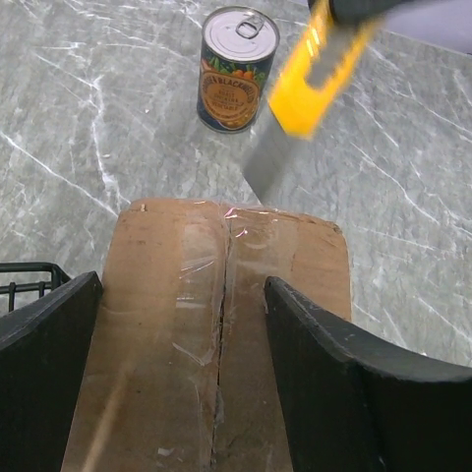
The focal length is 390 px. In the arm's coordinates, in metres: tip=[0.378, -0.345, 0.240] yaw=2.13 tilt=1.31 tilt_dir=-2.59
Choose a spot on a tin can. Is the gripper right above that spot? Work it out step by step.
Tin can: at (241, 36)
Where the gripper would land: (180, 284)
Gap right in the image ≈ 0.050 m
Gap up in the image ≈ 0.282 m
Image right, in the arm's axes = (cos(yaw), sin(yaw)) = (cos(2.13), sin(2.13)) = (-0.531, 0.848)
Image up, in the arm's axes = (-sin(yaw), cos(yaw)) = (-0.848, -0.531)
Move = gap right × image right + gap up × image up = 0.050 × (-0.531, 0.848) + 0.282 × (-0.848, -0.531) = (-0.266, -0.107) m
Goal = tip + move = (0.378, -0.345) + (-0.266, -0.107) = (0.112, -0.452) m
Length of the move = √((-0.266)² + (-0.107)²) = 0.287 m
Lined up (within 0.02 m)? 0.287 ≥ 0.02, so no
